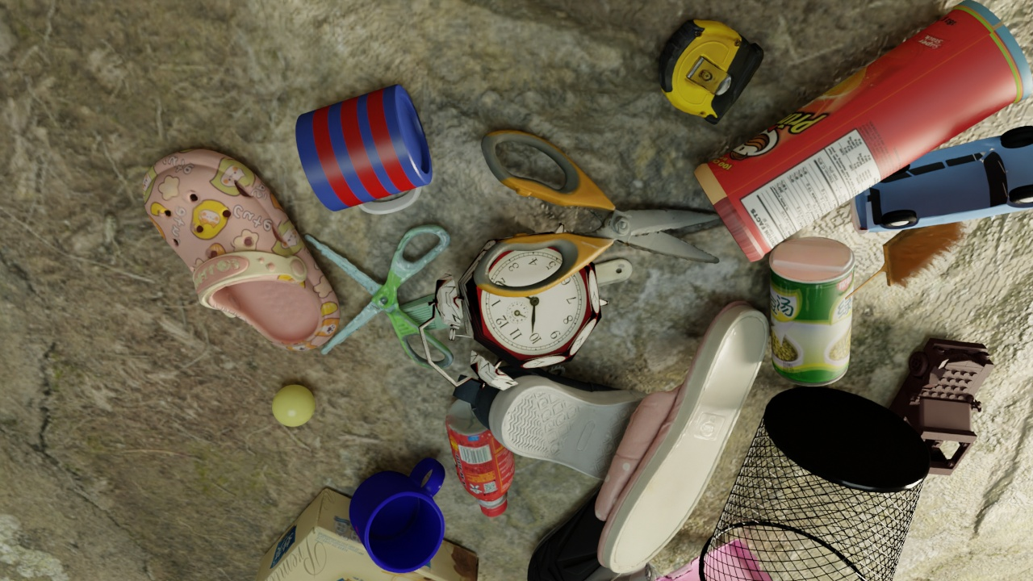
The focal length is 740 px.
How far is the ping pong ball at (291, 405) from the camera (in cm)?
71.1
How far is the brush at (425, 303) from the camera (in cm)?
66.3
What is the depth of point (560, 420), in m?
0.658
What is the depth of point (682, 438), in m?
0.655
